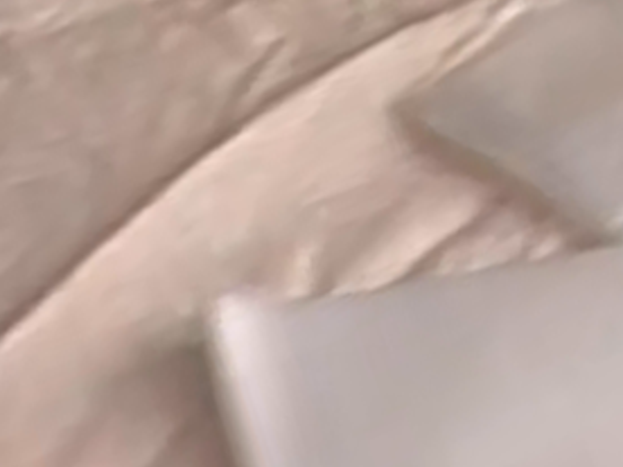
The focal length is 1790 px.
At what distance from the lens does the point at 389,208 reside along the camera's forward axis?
41.9cm

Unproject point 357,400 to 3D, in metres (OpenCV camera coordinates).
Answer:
(0.010, 0.035, 0.377)

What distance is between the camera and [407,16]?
1.481 ft

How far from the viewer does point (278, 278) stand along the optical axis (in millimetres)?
401

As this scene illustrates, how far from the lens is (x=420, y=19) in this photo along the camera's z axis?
45.0 centimetres

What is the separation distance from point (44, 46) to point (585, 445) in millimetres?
184

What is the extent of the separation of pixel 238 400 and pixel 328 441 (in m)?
0.022

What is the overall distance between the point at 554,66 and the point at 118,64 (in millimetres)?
111

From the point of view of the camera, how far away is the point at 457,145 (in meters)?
0.424

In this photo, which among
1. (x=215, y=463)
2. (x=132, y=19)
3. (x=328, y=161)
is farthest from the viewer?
(x=132, y=19)

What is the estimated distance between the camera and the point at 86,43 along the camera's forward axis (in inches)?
18.27

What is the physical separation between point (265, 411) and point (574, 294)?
74mm

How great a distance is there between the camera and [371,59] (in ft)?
1.457

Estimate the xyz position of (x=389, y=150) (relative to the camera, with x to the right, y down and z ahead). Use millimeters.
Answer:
(19, -20, 428)

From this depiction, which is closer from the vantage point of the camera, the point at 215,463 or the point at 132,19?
the point at 215,463

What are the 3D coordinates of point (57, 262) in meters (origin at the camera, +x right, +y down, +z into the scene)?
(-0.057, 0.006, 0.412)

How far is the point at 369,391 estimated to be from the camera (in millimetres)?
378

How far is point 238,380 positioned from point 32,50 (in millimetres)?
128

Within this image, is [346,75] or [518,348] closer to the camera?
[518,348]

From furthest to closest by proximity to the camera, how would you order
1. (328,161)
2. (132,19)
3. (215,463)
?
1. (132,19)
2. (328,161)
3. (215,463)

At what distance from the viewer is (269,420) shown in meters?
0.375

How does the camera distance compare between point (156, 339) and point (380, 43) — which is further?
point (380, 43)

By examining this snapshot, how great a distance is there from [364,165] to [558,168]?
46mm
